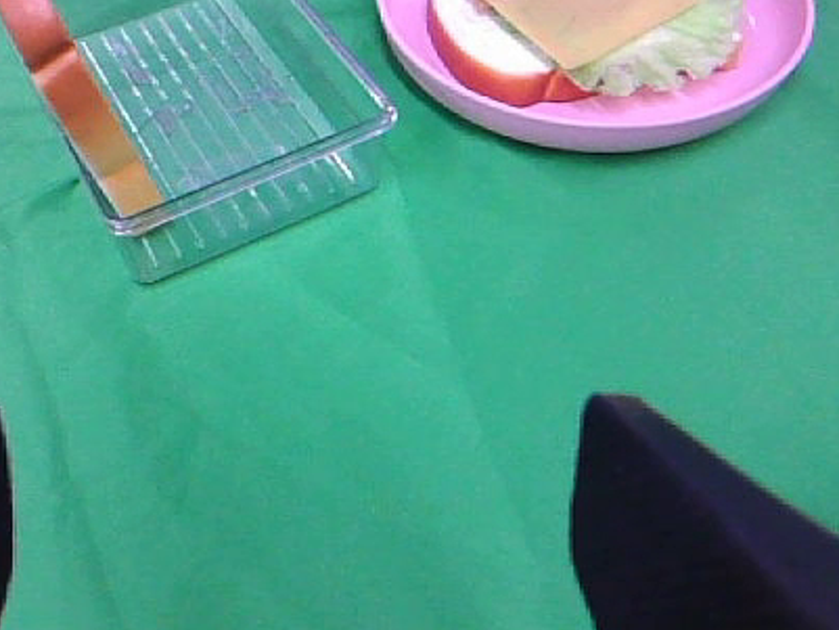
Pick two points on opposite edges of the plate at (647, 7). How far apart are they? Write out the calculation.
Physical size ≈ 20.7 cm
Edges: (377, 7), (812, 7)
Size in pixels = 812 - 377 = 435 px
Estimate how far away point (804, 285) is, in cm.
42.8
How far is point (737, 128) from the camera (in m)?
0.488
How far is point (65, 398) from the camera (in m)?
0.410
